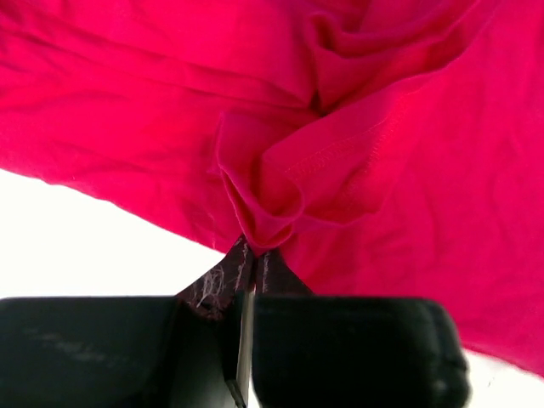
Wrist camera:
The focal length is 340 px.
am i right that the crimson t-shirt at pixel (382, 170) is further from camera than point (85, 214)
no
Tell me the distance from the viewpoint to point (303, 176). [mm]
153
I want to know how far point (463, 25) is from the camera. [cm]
14.7
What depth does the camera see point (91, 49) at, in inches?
6.7
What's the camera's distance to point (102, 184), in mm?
185
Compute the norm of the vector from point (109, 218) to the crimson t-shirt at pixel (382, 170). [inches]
6.6
